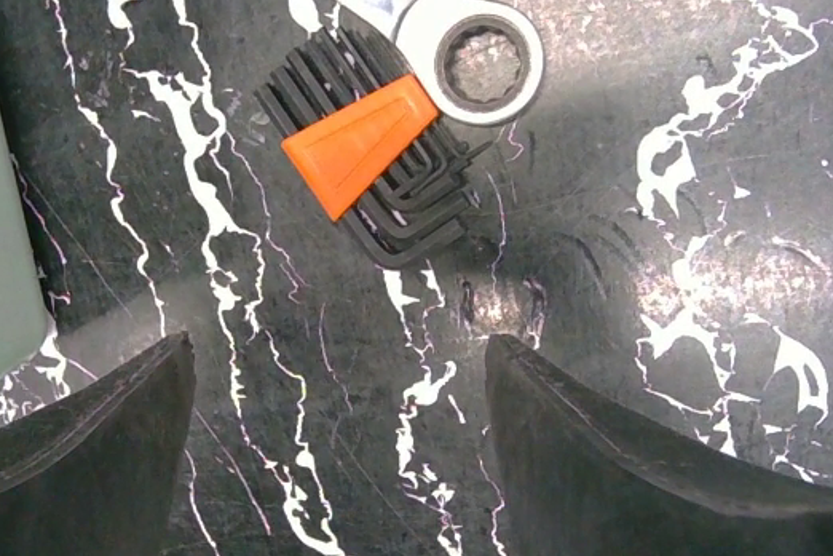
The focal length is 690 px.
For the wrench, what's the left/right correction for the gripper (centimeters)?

right 2.6 cm

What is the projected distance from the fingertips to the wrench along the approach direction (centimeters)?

around 10.6 cm

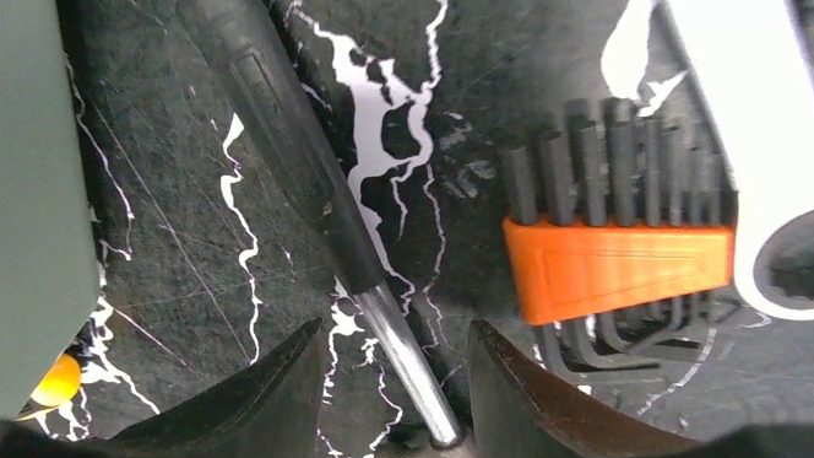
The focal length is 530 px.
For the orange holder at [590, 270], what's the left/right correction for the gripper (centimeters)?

right 4.8 cm

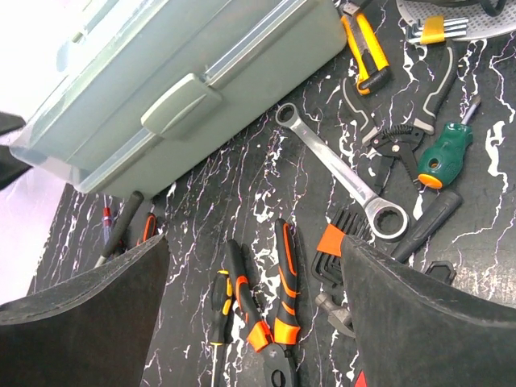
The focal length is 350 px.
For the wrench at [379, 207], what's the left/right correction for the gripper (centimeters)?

right 12.3 cm

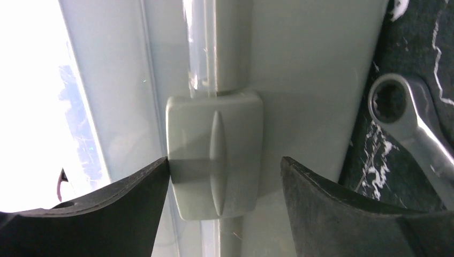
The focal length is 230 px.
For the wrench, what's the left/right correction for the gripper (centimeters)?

right 9.9 cm

